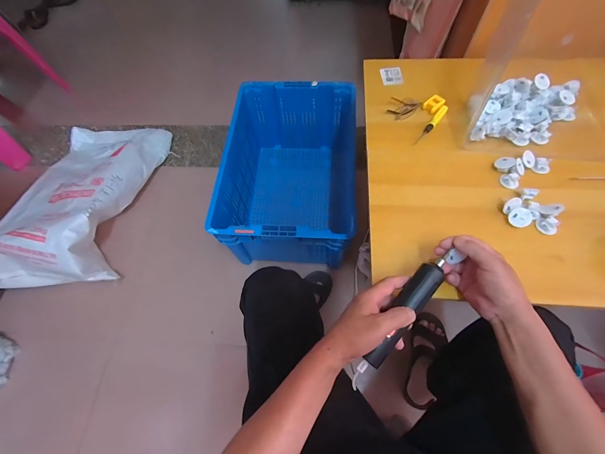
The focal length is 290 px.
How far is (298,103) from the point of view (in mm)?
1026

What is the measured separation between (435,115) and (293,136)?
670mm

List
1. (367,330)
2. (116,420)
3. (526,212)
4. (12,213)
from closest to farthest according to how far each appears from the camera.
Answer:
(367,330), (526,212), (116,420), (12,213)

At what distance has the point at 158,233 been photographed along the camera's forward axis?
45.20 inches

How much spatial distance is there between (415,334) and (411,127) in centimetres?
59.0

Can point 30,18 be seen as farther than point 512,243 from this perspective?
Yes

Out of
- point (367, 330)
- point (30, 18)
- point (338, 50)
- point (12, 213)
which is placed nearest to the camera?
point (367, 330)

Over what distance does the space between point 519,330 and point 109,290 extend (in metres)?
1.161

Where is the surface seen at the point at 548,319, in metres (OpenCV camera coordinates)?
(0.393, 0.147, 0.456)

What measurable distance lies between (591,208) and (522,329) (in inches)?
11.83

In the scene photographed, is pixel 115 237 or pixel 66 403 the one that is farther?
pixel 115 237

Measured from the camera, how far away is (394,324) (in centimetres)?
35.1

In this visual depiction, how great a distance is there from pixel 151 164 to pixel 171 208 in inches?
7.72

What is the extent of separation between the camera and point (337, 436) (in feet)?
1.351

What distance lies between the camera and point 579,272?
46.3 cm

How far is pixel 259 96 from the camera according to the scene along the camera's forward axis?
39.87 inches

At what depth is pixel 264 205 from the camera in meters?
1.145

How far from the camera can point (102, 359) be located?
3.080ft

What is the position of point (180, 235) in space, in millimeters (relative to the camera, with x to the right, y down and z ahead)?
(-507, 34, 1181)

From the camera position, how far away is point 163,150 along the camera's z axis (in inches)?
48.49

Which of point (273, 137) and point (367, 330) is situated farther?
point (273, 137)

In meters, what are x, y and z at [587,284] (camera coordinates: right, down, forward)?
(0.456, 0.092, 0.457)

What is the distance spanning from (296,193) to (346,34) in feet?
3.486
